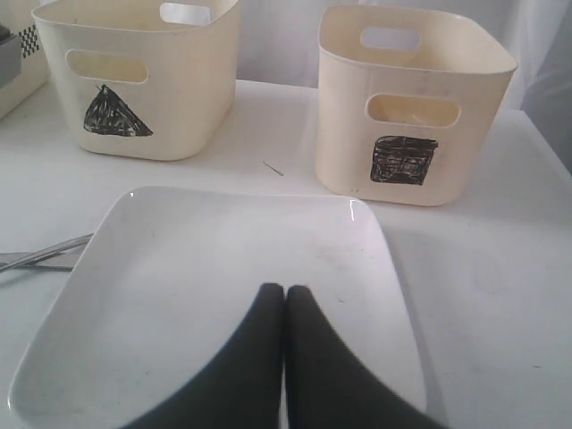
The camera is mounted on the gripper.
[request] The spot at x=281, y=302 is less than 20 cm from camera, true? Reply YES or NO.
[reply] YES
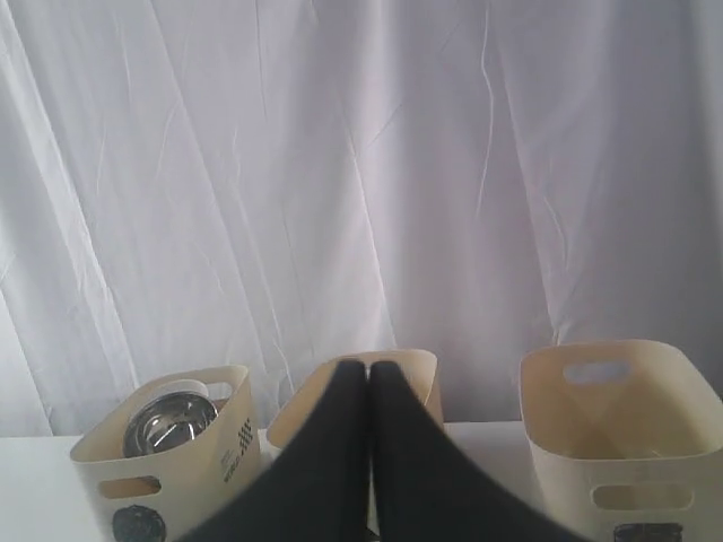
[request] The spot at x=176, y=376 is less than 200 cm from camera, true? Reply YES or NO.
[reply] YES
